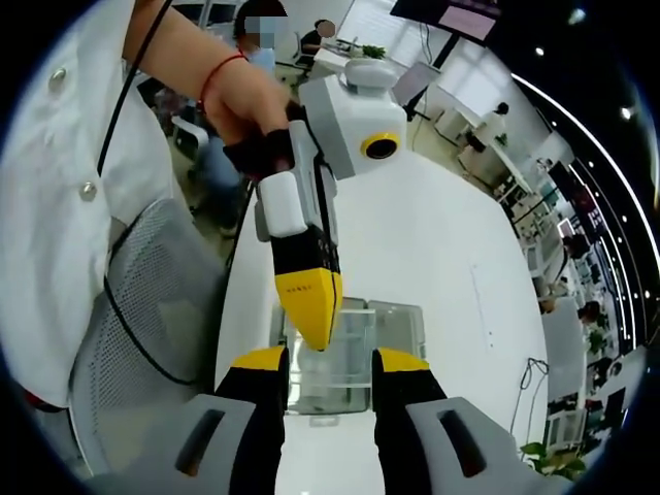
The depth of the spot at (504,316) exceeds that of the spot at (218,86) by 374 mm.
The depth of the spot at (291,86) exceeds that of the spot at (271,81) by 2320 mm.
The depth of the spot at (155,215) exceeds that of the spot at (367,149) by 22 mm.
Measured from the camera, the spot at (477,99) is 3193 mm away.
